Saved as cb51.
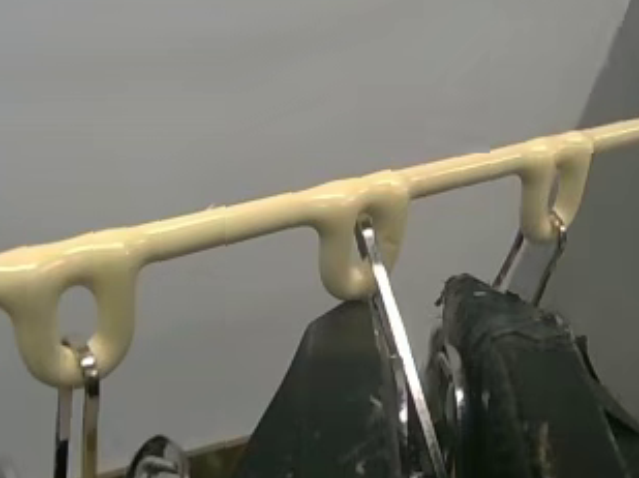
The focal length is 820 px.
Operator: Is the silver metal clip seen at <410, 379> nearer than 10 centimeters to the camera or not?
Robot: Yes.
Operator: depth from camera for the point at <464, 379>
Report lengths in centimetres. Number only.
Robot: 8.1
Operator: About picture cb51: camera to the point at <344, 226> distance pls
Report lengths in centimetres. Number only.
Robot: 9.3
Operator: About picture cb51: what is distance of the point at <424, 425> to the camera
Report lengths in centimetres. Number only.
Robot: 8.1
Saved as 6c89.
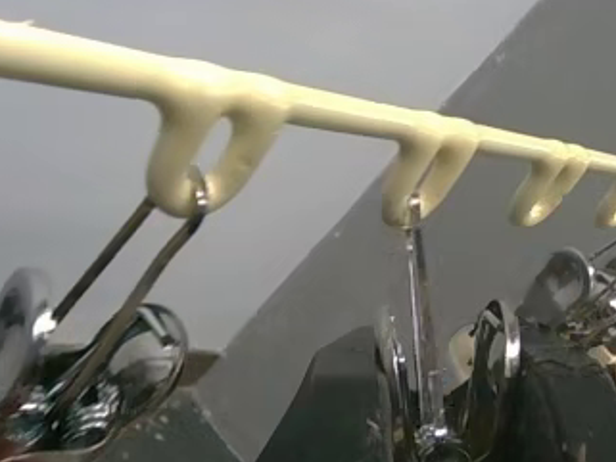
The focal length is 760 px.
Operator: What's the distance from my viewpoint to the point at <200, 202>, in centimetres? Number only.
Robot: 9.3
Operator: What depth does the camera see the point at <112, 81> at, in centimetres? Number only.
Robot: 7.3
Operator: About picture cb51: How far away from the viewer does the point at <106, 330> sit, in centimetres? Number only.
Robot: 9.3
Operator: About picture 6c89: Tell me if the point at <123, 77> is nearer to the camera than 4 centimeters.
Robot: No.
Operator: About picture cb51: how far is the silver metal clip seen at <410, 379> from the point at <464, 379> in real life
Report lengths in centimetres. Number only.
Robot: 0.6
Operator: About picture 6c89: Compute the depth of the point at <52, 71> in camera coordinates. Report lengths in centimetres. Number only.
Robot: 7.0
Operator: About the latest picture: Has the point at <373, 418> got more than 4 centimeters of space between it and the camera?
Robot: Yes.
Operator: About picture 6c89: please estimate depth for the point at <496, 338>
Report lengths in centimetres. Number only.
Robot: 8.8
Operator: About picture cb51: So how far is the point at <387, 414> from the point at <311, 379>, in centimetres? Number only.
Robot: 1.0
